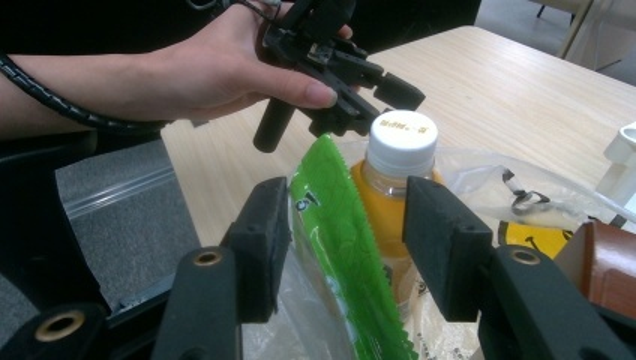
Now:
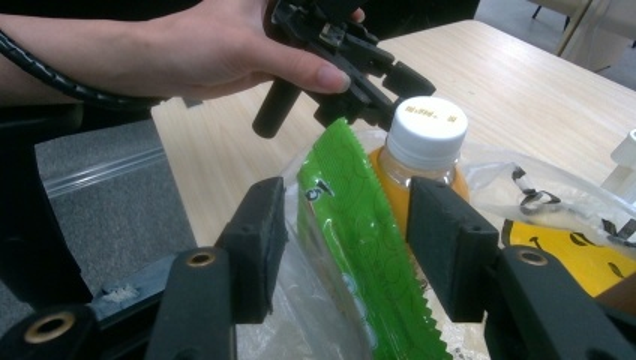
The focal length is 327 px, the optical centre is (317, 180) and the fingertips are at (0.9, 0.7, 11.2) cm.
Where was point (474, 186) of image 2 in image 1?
[465, 190]
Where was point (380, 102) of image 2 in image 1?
[368, 114]
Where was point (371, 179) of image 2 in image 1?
[350, 189]
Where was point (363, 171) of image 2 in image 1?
[344, 182]
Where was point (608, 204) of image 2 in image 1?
[596, 202]
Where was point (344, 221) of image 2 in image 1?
[328, 228]
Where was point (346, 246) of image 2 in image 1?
[330, 251]
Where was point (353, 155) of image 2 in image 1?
[335, 167]
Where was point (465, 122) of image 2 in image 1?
[435, 131]
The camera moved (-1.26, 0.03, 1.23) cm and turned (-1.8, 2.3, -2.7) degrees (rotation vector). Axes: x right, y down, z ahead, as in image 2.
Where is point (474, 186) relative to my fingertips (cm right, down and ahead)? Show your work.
Same point in image 1: (465, 190)
Lens distortion: small
With the camera's turn undone = (465, 190) rotated by (1.8, -2.3, 2.7) degrees = (449, 186)
Disparity in x = 449 - 474 = -25 px
Pixels from centre = 449 - 317 = 132 px
Depth = (focal length * move right - pixels from centre * move ahead) / disparity = (327 * (-1.26) - 132 * 1.23) / (-25) = (-412.02 - 162.36) / (-25) = -574.38 / (-25) = 23.0 cm
Right of the camera = (x - centre x) * depth / focal length = (474 - 317) * 23.0 / 327 = 11.0 cm
Down from the camera = (y - centre y) * depth / focal length = (186 - 180) * 23.0 / 327 = 0.4 cm
From the fingertips = (right, down, depth) - fingertips = (11.0, 0.4, 23.0) - (0.9, 0.7, 11.2) = (10.1, -0.3, 11.8) cm
Is that point where the fingertips would close? no
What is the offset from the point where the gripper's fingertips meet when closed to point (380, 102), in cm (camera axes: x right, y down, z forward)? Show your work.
Same point in image 1: (368, 114)
Lens distortion: small
With the camera's turn undone = (368, 114) rotated by (1.8, -2.3, 2.7) degrees = (358, 106)
Disparity in x = 358 - 380 = -22 px
Pixels from centre = 358 - 317 = 41 px
Depth = (focal length * move right - pixels from centre * move ahead) / disparity = (327 * (-1.26) - 41 * 1.23) / (-22) = (-412.02 - 50.43) / (-22) = -462.45 / (-22) = 21.0 cm
Right of the camera = (x - centre x) * depth / focal length = (380 - 317) * 21.0 / 327 = 4.0 cm
Down from the camera = (y - centre y) * depth / focal length = (102 - 180) * 21.0 / 327 = -5.0 cm
From the fingertips = (right, down, depth) - fingertips = (4.0, -5.0, 21.0) - (0.9, 0.7, 11.2) = (3.1, -5.7, 9.8) cm
Is that point where the fingertips would close? no
